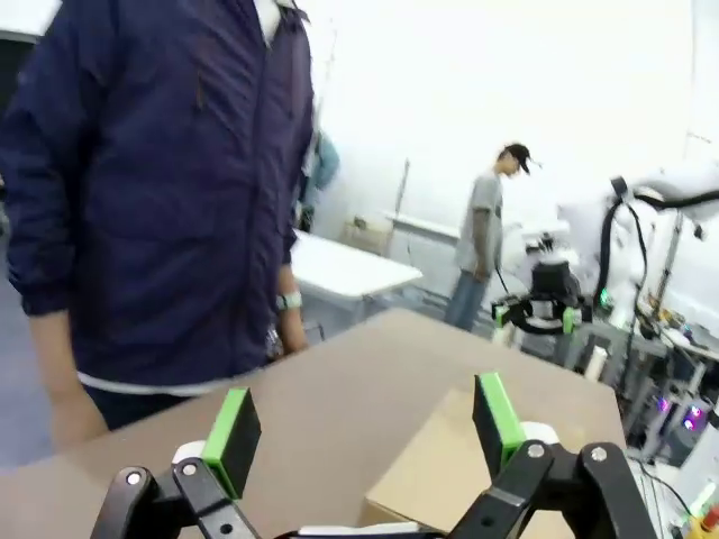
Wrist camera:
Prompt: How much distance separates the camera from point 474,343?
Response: Approx. 92.8 centimeters

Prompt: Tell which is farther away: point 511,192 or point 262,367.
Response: Point 511,192

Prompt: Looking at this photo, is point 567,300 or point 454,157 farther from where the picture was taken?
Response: Point 454,157

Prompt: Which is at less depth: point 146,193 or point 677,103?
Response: Point 146,193

